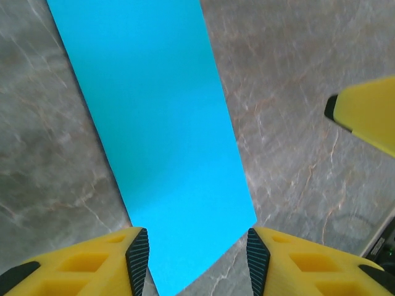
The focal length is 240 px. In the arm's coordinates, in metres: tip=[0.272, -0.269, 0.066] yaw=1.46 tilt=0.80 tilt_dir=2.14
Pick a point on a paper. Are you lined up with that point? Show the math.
Paper: at (154, 123)
Where the gripper would land if lowered vertically: (138, 211)
Gap right in the image ≈ 0.010 m
Gap up in the image ≈ 0.050 m
Image right, in the arm's axes = (cos(yaw), sin(yaw)) = (cos(1.46), sin(1.46)) = (0.111, 0.994)
Image up, in the arm's axes = (-sin(yaw), cos(yaw)) = (-0.994, 0.111)
Move = gap right × image right + gap up × image up = 0.010 × (0.111, 0.994) + 0.050 × (-0.994, 0.111) = (-0.049, 0.015) m
Target = tip + move = (0.272, -0.269) + (-0.049, 0.015) = (0.223, -0.254) m
Length of the move = √((-0.049)² + 0.015²) = 0.051 m
Lined up (within 0.02 m)? 0.051 ≥ 0.02, so no
